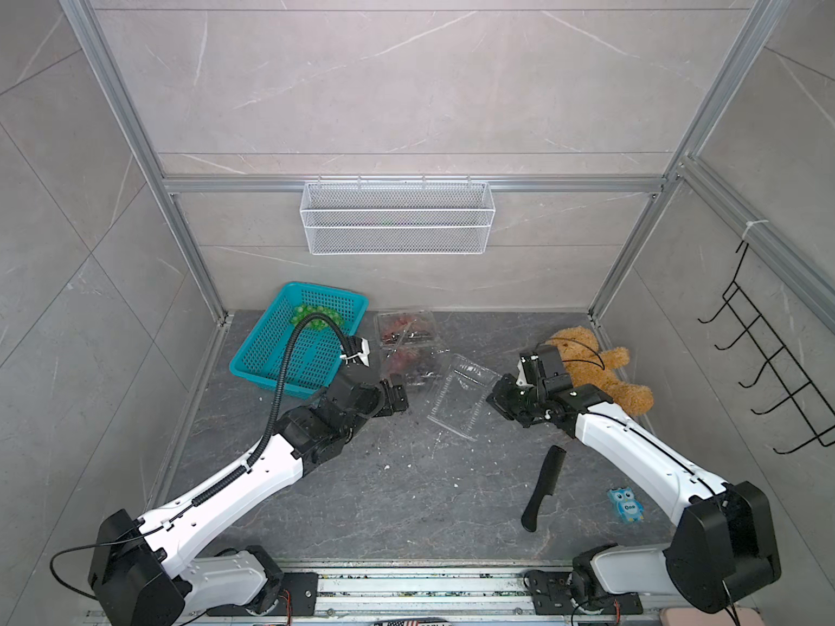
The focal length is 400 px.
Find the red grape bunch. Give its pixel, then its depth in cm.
(409, 331), 108.4 cm
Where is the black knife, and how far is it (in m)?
(528, 520), 0.840 m
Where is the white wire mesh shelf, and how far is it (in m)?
(423, 207), 0.938 m
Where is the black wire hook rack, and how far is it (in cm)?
(802, 385), 63.2 cm
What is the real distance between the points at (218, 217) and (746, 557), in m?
1.164
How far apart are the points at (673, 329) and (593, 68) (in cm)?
61.1
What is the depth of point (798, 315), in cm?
66.6
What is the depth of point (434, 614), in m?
0.737
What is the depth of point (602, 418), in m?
0.563
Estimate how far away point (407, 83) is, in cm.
78.5
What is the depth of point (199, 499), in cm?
43.5
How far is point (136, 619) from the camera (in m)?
0.387
